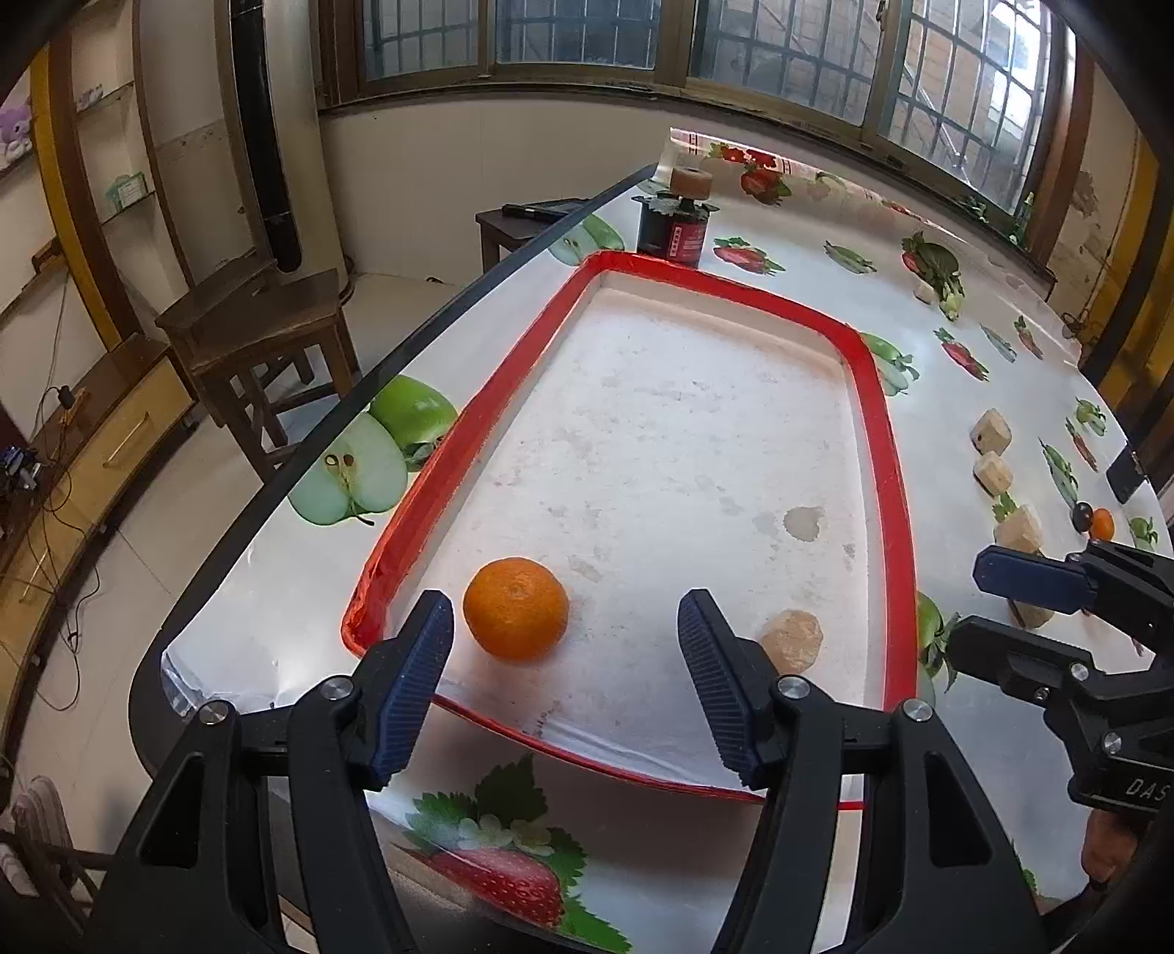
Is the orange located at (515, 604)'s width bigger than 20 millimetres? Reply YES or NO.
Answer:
YES.
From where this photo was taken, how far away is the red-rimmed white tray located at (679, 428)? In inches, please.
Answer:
It's about 9.0 inches away.
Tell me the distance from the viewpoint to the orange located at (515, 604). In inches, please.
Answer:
It's roughly 5.4 inches from the lens.
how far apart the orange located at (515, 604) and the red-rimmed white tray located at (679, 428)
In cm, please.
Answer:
13.5 centimetres
